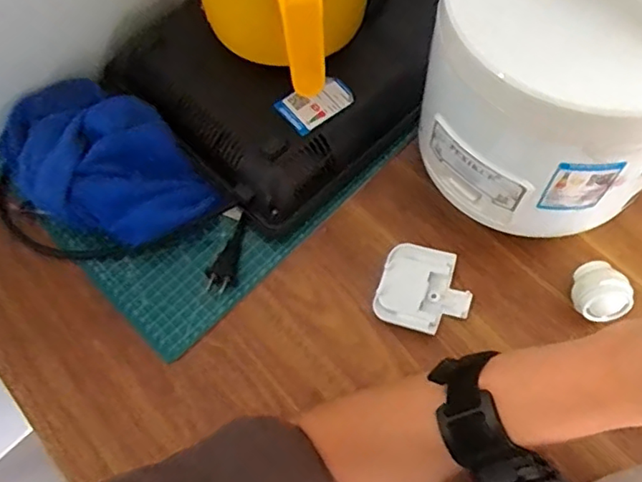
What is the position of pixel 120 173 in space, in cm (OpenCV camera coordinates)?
(-18.3, -6.1, 52.4)

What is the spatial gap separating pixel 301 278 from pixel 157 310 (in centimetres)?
13.5

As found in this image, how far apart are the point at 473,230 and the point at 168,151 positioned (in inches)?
11.44

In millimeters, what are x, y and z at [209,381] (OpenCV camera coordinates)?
(-96, 121, 492)

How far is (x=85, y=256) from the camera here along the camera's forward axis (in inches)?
21.85

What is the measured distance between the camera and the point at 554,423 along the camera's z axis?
28.9cm

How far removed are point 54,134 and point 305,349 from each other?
0.310 metres

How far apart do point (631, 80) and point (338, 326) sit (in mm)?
292

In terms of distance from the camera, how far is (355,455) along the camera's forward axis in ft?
1.150

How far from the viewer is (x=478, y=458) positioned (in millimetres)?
314

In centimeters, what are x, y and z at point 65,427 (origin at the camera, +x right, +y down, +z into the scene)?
(-21.8, 15.9, 48.8)

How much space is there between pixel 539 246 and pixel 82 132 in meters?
0.426

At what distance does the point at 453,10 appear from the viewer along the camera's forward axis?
0.401 meters

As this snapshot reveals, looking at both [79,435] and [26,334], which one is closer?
[79,435]

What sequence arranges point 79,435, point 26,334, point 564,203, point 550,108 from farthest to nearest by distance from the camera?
point 26,334 → point 79,435 → point 564,203 → point 550,108

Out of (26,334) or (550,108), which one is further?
(26,334)

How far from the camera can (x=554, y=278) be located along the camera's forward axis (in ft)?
1.641

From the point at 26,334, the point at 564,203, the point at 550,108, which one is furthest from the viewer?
the point at 26,334

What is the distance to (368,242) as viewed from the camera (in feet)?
1.723

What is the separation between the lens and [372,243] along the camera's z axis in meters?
0.525

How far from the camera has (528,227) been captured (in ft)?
1.574

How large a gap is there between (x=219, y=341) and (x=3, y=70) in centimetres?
33.4
